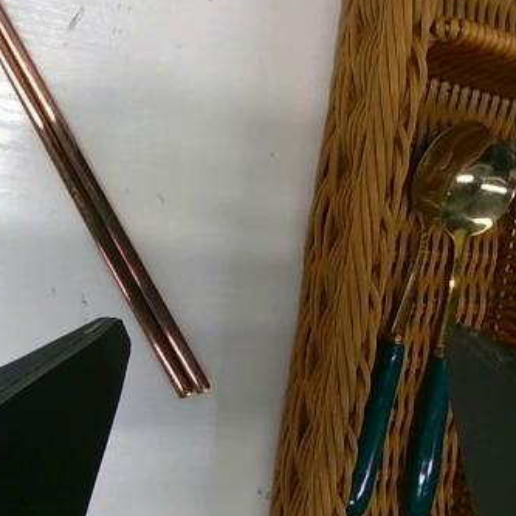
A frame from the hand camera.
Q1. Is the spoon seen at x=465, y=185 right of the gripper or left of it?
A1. Right

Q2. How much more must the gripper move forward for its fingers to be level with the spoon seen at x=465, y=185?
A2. 10.7 cm

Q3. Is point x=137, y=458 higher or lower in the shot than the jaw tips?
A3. Lower

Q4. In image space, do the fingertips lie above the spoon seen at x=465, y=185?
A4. No

